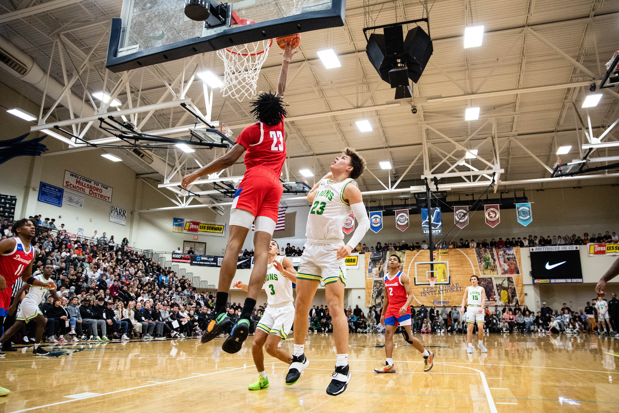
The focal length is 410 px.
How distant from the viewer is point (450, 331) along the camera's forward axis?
21.4 metres

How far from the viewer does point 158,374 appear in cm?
511

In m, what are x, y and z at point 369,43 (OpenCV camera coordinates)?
(1.42, -3.85, 9.60)

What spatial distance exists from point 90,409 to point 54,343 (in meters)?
8.30

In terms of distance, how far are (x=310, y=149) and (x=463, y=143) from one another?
7.85 m

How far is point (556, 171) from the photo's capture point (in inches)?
675

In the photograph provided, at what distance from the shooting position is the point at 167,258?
2652 centimetres

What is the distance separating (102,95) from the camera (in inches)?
544

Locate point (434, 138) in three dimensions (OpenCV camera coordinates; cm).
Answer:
(642, -348, 2089)

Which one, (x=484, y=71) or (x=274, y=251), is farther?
(x=484, y=71)

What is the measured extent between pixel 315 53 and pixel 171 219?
58.5 feet

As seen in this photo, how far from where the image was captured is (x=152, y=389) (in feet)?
13.3

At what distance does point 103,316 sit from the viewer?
11961 millimetres

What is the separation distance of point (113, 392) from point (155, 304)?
473 inches

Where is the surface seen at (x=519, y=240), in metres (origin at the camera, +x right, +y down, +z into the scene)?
(12.11, 1.98, 23.42)

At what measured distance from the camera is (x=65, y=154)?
2091cm

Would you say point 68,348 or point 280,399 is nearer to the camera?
point 280,399

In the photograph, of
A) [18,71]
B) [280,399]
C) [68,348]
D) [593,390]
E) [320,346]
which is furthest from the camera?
[18,71]

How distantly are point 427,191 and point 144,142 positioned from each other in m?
13.5

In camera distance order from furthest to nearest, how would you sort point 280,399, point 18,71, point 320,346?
point 18,71
point 320,346
point 280,399

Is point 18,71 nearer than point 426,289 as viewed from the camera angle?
Yes

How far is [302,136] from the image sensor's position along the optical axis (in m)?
20.6

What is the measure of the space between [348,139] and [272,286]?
16.3 meters
